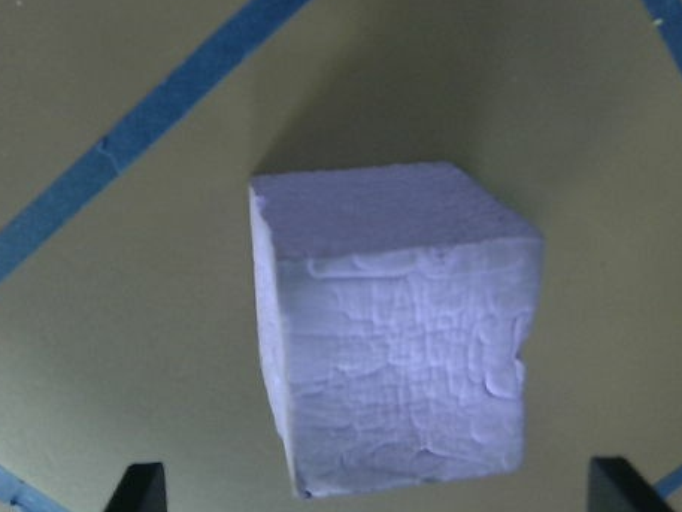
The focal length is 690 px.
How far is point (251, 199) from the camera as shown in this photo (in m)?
0.186

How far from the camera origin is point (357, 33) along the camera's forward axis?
0.178 metres

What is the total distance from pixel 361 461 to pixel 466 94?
10.2 centimetres

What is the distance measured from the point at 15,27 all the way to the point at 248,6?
0.183 ft

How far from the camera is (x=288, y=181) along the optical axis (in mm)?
184

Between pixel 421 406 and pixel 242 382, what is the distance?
0.248 ft

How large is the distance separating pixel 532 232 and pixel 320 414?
60 mm

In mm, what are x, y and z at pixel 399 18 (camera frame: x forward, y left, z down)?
(179, -15, -62)

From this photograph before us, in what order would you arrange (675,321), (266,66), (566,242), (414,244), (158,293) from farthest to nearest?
(675,321) → (566,242) → (158,293) → (266,66) → (414,244)

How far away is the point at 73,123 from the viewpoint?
0.172 meters

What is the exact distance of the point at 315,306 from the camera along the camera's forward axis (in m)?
0.142

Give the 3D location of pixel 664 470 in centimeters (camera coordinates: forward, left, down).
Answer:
(27.4, -12.5, 8.3)

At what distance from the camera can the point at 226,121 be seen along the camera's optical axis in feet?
0.590

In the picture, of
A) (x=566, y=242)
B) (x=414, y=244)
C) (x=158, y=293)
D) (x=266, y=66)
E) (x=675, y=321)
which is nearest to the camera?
(x=414, y=244)

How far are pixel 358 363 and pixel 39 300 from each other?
9.6 cm

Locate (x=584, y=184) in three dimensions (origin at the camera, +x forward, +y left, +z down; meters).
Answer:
(0.212, -0.074, -0.022)

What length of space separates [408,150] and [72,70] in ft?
0.299

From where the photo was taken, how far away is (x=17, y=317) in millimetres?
190

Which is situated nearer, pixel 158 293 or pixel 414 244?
pixel 414 244

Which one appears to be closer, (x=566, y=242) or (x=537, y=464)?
(x=566, y=242)

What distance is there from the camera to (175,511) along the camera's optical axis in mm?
230

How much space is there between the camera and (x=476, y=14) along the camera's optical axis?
0.183 metres
